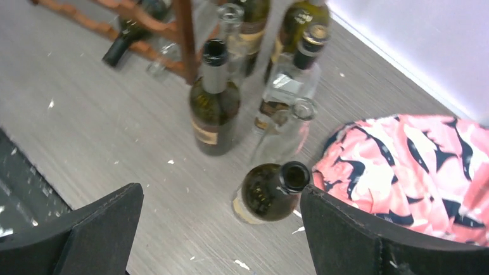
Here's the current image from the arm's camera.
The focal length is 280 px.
If the robot picked up the wine rack seen at <177, 31>, would it need to carry it left or right to reach the labelled bottle seen at <266, 199>?
=> right
Tell me which is closer to the gripper's fingertips, the pale printed label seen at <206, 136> or the wine bottle seen at <213, 96>.
=> wine bottle
Does the pale printed label need to move down or up in the image so that it reaches the wine rack seen at <177, 31>?
=> up
In the image, is the labelled bottle seen at <266, 199> down or up with respect to the wine rack seen at <177, 31>?
=> down
